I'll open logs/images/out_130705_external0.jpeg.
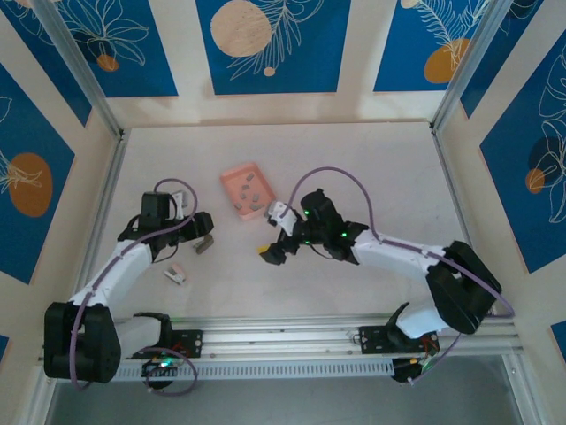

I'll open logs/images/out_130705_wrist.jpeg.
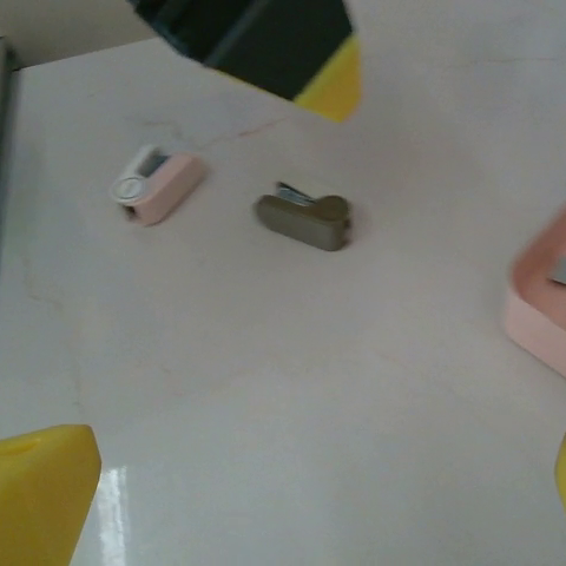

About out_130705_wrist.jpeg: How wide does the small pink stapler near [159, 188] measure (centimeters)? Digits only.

5.7

